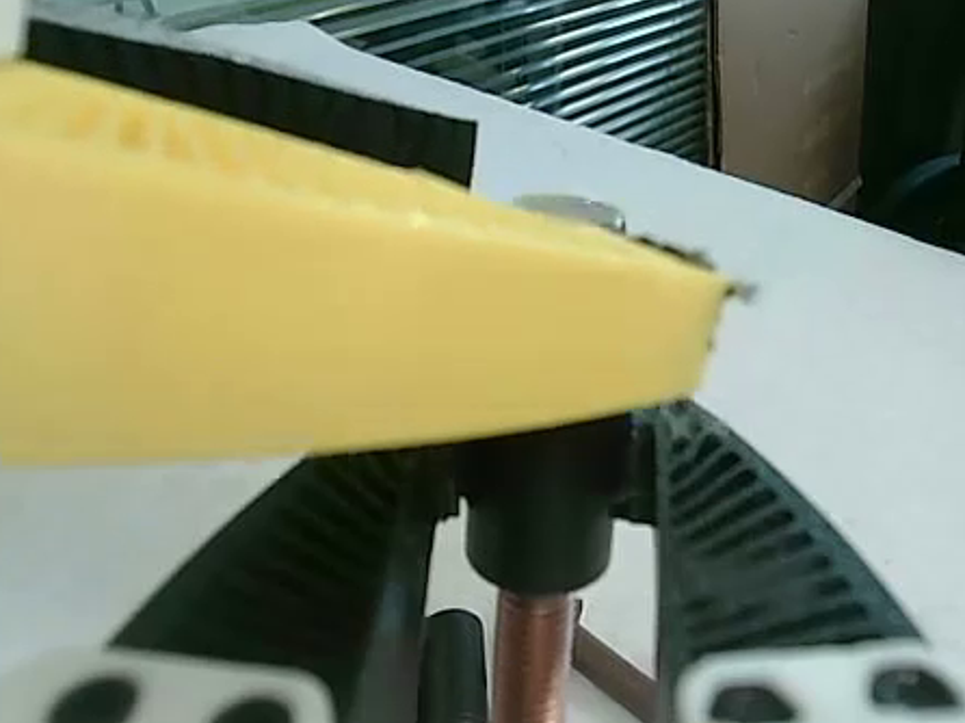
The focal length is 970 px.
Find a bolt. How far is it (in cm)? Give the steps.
Pixel: (535, 669)
Edges: (493, 672), (566, 676)
Apparent span = √((566 − 493)² + (676 − 672)²) = 73 px
Real span ≈ 1.0 cm
Distance = focal length × real span / apparent span = 970 × 1.0 / 73 = 13.3 cm
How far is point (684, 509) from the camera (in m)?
0.101
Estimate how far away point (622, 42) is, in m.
1.753
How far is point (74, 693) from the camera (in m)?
0.073
